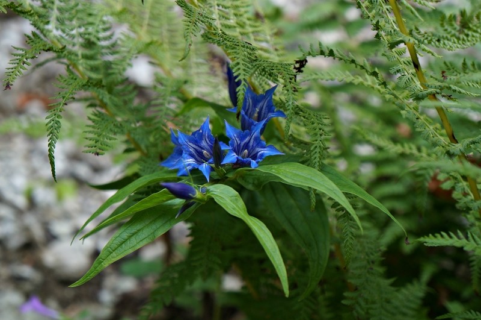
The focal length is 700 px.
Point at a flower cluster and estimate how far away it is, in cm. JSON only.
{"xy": [238, 141], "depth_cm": 42.6}
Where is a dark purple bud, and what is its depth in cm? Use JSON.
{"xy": [180, 190], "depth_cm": 38.7}
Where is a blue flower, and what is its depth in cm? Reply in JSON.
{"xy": [194, 152], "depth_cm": 42.9}
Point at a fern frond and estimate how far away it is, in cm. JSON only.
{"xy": [58, 108], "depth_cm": 41.9}
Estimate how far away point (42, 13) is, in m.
0.48
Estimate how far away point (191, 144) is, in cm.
42.9
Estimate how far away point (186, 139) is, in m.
0.43
